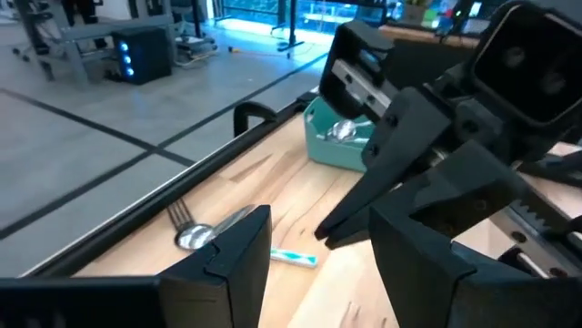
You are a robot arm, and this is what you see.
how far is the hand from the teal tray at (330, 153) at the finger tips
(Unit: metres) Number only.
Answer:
0.388
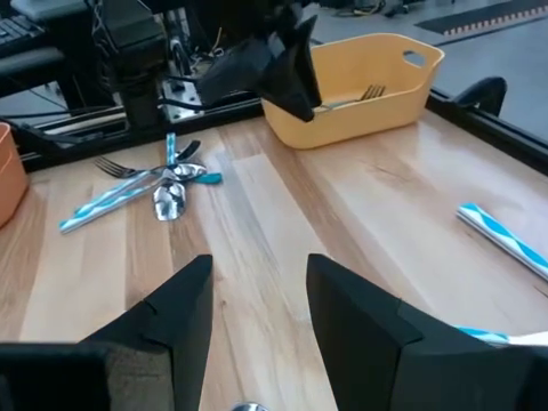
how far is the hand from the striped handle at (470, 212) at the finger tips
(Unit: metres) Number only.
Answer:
0.280
